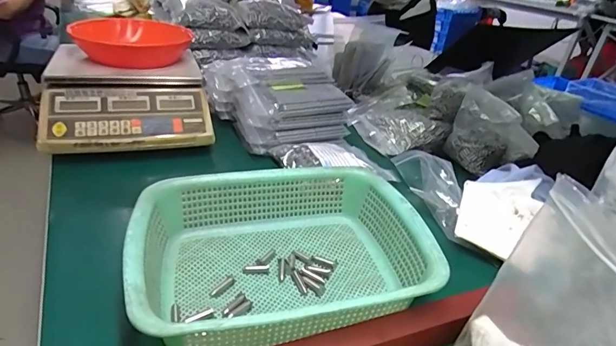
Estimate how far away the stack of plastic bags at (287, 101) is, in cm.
76.6
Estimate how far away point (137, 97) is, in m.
0.646
